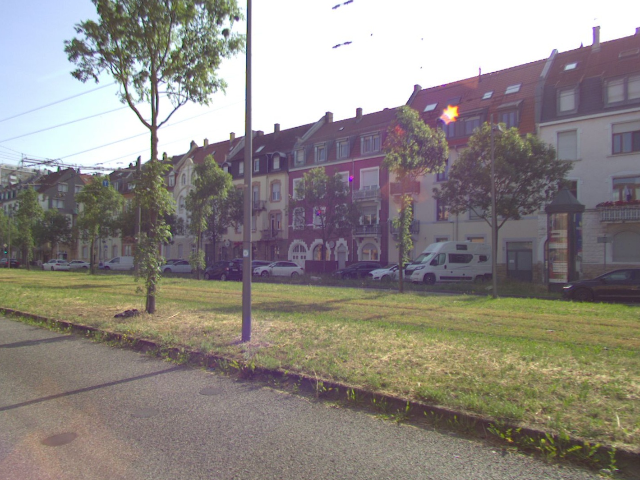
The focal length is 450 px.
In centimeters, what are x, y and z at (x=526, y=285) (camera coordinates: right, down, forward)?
(1111, 239, 2561)

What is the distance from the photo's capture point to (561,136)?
3396 cm

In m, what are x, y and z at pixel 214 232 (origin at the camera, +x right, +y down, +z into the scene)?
(-10.26, -0.74, 42.72)

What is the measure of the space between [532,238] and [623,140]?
8.16 m

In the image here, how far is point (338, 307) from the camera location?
39.9 feet

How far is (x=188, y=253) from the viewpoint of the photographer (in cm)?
5880

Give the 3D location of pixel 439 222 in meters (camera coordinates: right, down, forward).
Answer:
(9.92, -1.39, 38.73)

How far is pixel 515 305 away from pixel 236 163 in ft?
146

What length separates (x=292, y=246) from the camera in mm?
48288

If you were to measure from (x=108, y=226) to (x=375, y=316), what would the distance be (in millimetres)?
56515

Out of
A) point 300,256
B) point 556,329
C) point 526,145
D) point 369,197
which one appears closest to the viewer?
point 556,329

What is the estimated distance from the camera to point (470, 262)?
1124 inches

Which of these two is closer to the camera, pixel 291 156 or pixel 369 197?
pixel 369 197

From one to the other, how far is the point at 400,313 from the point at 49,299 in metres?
10.0

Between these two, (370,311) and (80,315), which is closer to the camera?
(80,315)

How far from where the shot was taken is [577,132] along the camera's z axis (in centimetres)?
3335

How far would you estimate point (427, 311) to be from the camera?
11550 mm

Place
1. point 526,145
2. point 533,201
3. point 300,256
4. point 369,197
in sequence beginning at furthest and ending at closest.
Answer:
1. point 300,256
2. point 369,197
3. point 533,201
4. point 526,145

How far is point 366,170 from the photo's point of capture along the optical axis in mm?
43084

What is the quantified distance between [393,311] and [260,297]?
5.26m

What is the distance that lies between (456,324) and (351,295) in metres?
7.24

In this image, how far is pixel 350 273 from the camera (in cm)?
3201
